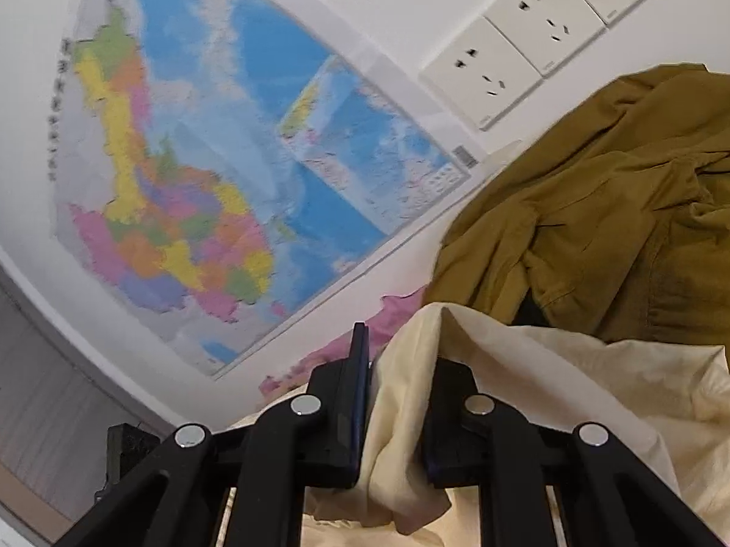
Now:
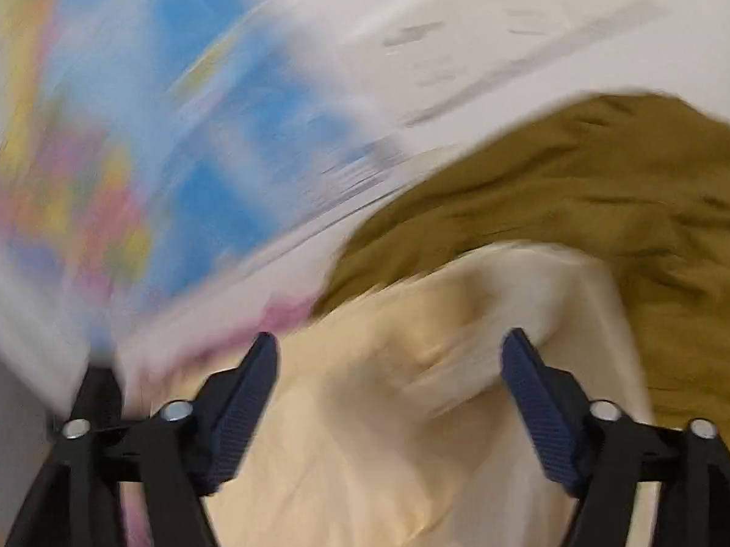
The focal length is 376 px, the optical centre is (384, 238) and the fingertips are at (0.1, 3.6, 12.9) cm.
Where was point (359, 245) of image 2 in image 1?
[455, 236]
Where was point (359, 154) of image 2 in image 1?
[447, 160]
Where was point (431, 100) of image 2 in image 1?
[500, 105]
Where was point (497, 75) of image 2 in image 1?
[550, 75]
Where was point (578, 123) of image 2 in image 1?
[613, 105]
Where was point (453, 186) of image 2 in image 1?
[524, 175]
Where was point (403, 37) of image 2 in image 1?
[468, 57]
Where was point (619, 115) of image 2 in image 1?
[644, 91]
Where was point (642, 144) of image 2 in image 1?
[669, 113]
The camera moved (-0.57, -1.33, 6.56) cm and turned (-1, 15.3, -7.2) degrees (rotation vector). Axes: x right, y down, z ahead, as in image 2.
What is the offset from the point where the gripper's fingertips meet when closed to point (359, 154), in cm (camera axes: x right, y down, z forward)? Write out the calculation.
Match in image 1: (447, 160)
Lens distortion: small
With the camera's turn undone = (447, 160) rotated by (1, -15.3, 7.2) degrees = (356, 156)
Parallax in x = 356 - 359 = -3 px, too small to triangulate
Depth: about 31.8 cm
Right of the camera: about -2.1 cm
Down from the camera: about -7.3 cm
From the fingertips = (right, down, depth) - fingertips = (-2.1, -7.3, 31.8) - (0.1, 3.6, 12.9) = (-2.2, -10.9, 18.9) cm
Would the fingertips close on that exact spot? no
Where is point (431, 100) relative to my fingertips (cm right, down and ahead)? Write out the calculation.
Match in image 1: (500, 105)
Lens distortion: too large to triangulate
Depth: about 28.0 cm
Right of the camera: about 3.7 cm
Down from the camera: about -10.9 cm
From the fingertips = (right, down, depth) - fingertips = (3.7, -10.9, 28.0) - (0.1, 3.6, 12.9) = (3.6, -14.5, 15.1) cm
Would the fingertips close on that exact spot? no
